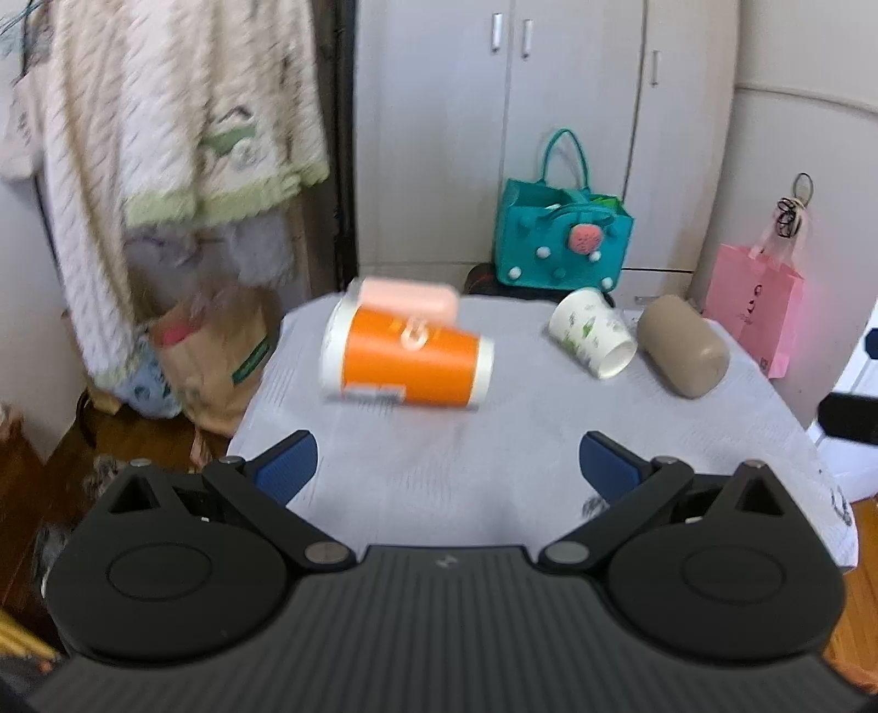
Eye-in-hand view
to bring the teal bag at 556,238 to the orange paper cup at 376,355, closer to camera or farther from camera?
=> Closer
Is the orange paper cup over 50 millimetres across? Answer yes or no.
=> Yes
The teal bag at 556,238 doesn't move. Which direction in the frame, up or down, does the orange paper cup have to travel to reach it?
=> Up
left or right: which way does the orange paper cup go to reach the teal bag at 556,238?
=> Right
